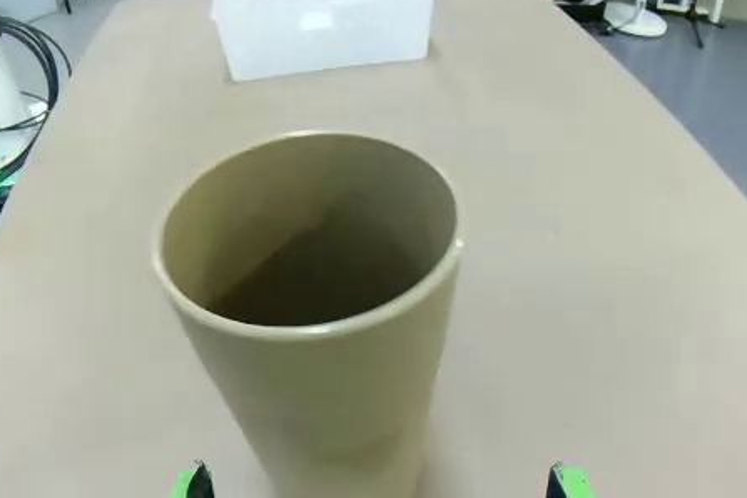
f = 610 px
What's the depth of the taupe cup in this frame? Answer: Approximately 0.219 m.
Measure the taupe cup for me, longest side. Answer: Approximately 0.121 m.
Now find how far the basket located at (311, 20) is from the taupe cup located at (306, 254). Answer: Approximately 0.382 m.
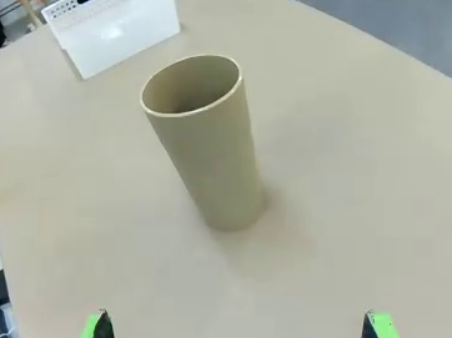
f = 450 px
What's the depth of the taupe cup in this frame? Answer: Approximately 0.346 m.
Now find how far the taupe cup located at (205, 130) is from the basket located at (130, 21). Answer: Approximately 0.457 m.
